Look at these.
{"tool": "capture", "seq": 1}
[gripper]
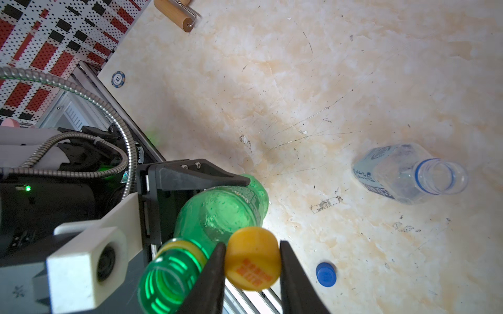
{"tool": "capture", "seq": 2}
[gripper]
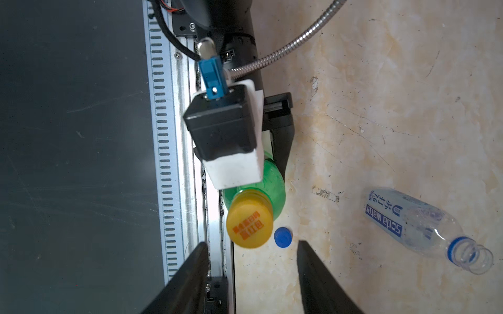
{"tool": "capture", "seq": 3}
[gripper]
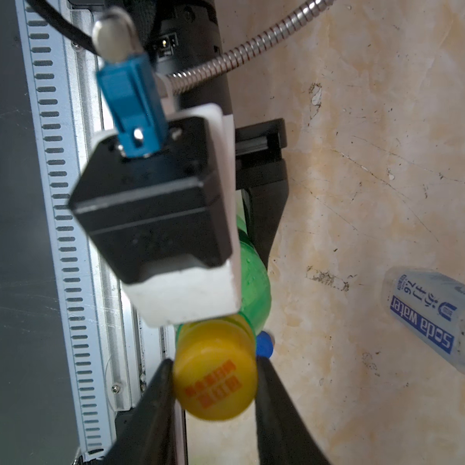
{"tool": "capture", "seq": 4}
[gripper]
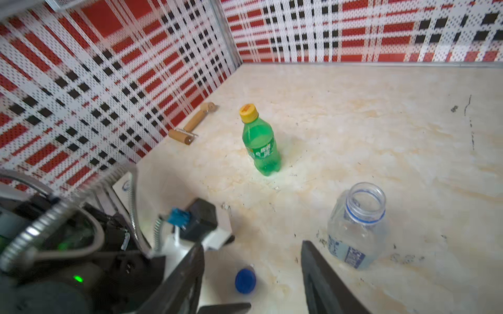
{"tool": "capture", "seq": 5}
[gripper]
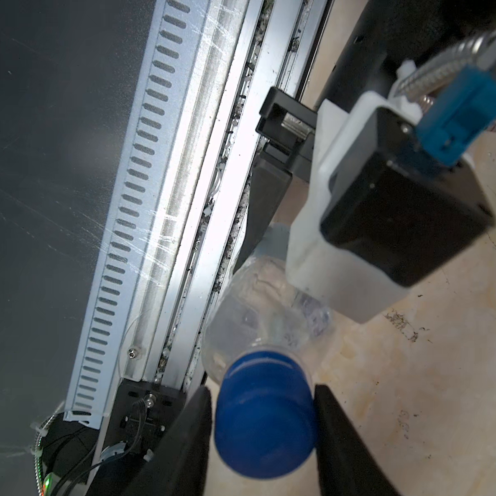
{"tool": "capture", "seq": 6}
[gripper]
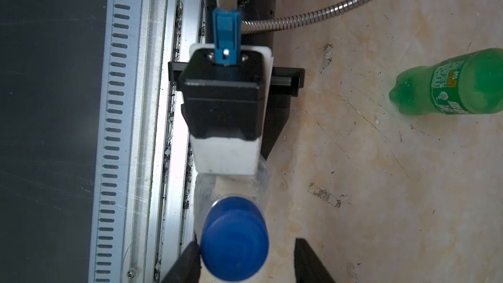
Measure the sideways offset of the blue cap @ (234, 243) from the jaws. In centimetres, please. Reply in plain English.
The left/right displacement of the blue cap @ (234, 243) relative to the tool tip is 0.7 cm left.
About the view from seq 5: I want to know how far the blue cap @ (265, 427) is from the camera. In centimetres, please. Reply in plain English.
The camera sees the blue cap @ (265, 427) at a depth of 8.0 cm.
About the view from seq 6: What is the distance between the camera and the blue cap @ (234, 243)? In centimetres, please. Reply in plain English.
The depth of the blue cap @ (234, 243) is 9.1 cm.
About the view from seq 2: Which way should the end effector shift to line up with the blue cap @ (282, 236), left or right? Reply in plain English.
The lateral correction needed for the blue cap @ (282, 236) is to the right.
